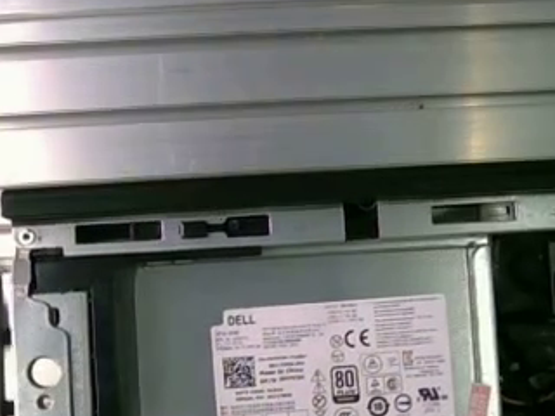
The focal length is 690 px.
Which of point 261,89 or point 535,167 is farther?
point 261,89

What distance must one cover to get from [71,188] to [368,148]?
218mm

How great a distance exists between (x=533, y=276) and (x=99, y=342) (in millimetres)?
147

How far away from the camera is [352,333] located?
0.724 ft

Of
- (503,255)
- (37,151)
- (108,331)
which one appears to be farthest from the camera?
(37,151)

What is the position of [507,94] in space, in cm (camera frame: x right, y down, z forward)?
(13.0, -6.3, 40.2)

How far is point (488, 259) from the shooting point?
22.7 cm

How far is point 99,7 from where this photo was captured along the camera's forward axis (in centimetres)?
39.4

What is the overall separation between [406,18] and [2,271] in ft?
0.88

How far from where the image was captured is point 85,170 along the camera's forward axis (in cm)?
38.0

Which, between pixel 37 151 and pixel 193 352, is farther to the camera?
pixel 37 151

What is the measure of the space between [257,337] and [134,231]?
0.169ft

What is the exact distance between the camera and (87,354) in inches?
7.94

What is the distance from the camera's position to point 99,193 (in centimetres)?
21.0

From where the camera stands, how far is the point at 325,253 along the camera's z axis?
0.730 feet

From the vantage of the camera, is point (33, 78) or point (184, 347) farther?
point (33, 78)

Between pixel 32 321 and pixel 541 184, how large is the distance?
0.16m

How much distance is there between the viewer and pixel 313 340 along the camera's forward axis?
0.22 meters

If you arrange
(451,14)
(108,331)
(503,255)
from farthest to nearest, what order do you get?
(451,14) → (503,255) → (108,331)

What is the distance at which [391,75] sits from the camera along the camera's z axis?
40.0 centimetres

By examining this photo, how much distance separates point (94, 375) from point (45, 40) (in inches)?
9.72

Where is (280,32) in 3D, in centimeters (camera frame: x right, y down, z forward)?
(0.1, -9.8, 39.9)

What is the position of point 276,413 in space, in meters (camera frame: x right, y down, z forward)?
(0.000, 0.066, 0.215)
